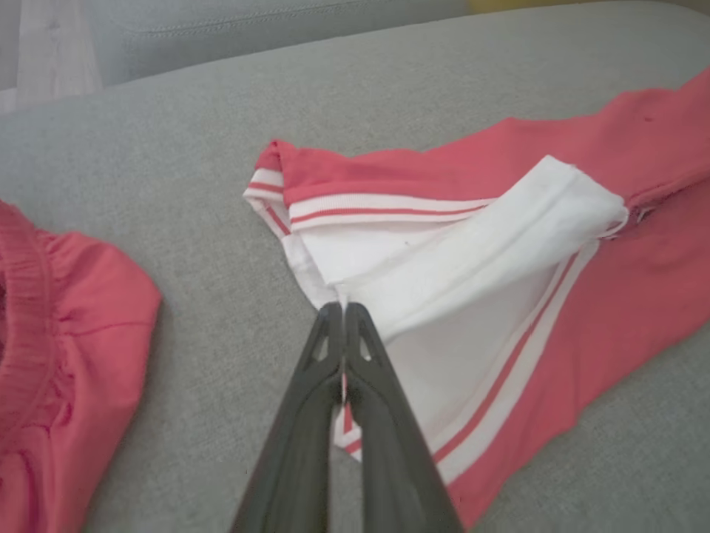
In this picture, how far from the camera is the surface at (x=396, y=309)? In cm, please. around 15.1 cm
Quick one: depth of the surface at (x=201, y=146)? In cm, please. around 24.3 cm
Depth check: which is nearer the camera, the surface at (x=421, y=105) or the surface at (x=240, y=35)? the surface at (x=421, y=105)
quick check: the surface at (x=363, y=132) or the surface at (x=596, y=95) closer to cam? the surface at (x=363, y=132)
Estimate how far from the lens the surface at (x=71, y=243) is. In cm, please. around 17.3 cm
